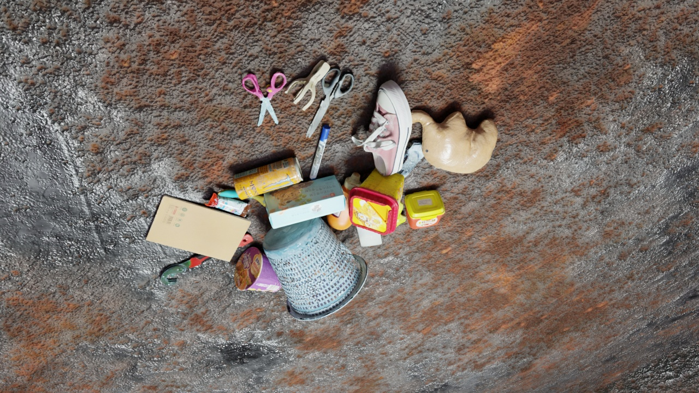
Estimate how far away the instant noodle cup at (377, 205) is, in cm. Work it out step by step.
Edges: (377, 170), (377, 233)
True size ≈ 14.6 cm
Apparent size = 233 − 170 = 63 px
Focal length ≈ 500 px
Distance from the camera = focal length × true size / apparent size = 500 × 14.6 / 63 = 115.9 cm
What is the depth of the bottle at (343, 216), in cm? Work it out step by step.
Edges: (359, 174), (333, 228)
True size ≈ 14.4 cm
Apparent size = √((359 − 333)² + (228 − 174)²) = 60 px
Distance from the camera = focal length × true size / apparent size = 500 × 14.4 / 60 = 120.0 cm
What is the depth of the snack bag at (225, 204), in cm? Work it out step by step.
Edges: (209, 199), (248, 210)
True size ≈ 9.2 cm
Apparent size = √((248 − 209)² + (210 − 199)²) = 41 px
Distance from the camera = focal length × true size / apparent size = 500 × 9.2 / 41 = 112.2 cm
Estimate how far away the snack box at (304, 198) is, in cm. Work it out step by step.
Edges: (266, 211), (343, 191)
True size ≈ 17.8 cm
Apparent size = √((343 − 266)² + (211 − 191)²) = 80 px
Distance from the camera = focal length × true size / apparent size = 500 × 17.8 / 80 = 111.2 cm
